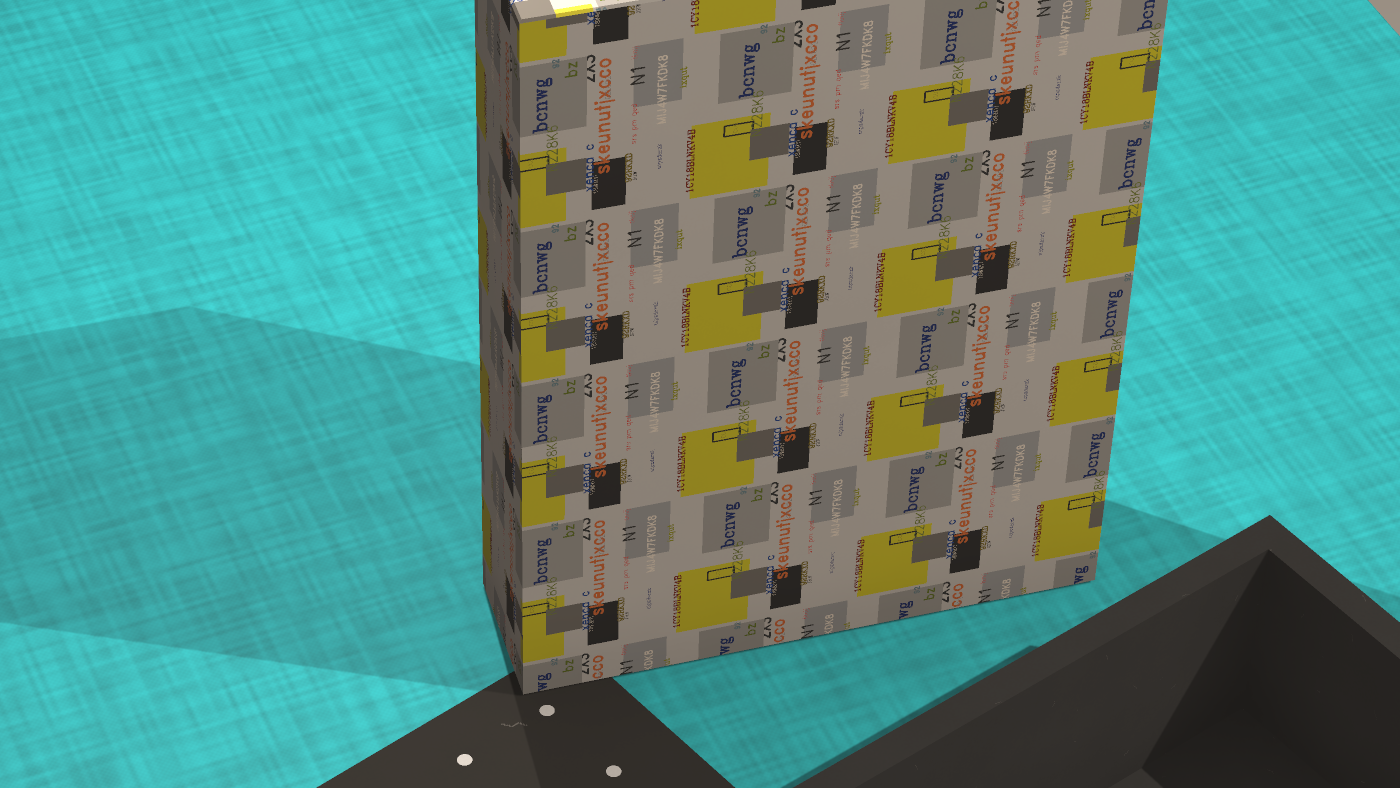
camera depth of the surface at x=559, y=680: 1.36 meters.
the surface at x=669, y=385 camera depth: 1.29 meters.
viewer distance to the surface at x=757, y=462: 1.32 meters.
